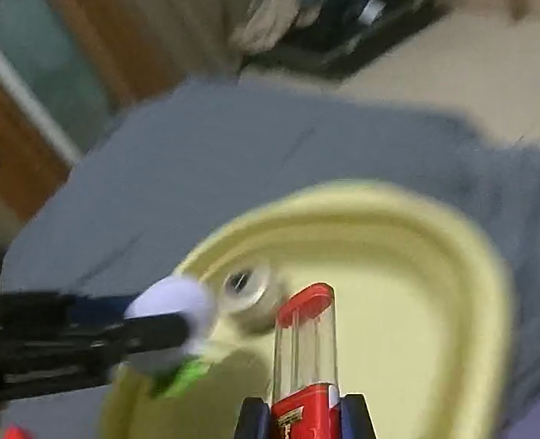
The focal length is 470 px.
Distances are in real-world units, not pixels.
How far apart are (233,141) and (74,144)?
5.354 feet

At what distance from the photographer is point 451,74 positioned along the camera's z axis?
4.220 feet

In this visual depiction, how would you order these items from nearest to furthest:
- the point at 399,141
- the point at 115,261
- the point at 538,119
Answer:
the point at 399,141
the point at 115,261
the point at 538,119

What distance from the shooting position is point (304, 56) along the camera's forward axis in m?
1.55

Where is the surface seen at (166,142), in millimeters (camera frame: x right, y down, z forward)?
(-123, -93, 551)

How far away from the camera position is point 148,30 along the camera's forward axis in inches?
66.57

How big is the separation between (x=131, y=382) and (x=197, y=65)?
1746 millimetres

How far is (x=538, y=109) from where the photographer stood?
1.00 metres

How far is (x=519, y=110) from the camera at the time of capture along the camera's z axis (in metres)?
1.03

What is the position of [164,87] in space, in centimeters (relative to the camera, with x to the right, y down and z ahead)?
(-42.5, -53.8, 182.1)

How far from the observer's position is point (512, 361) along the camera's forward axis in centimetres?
19.5

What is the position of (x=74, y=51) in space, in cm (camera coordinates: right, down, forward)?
(-80.0, -70.9, 174.1)

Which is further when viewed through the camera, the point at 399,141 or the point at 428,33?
the point at 428,33

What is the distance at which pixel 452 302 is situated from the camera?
222 mm

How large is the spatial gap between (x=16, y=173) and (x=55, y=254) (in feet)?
4.58

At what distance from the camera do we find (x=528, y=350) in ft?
0.64

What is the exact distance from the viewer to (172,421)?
0.27 metres

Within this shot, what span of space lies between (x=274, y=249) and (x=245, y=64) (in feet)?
5.90

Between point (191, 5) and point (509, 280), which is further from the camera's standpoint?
point (191, 5)

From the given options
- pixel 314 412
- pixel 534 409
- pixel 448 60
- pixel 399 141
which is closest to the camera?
pixel 314 412

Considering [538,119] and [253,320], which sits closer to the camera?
[253,320]

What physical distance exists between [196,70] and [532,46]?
49.86 inches
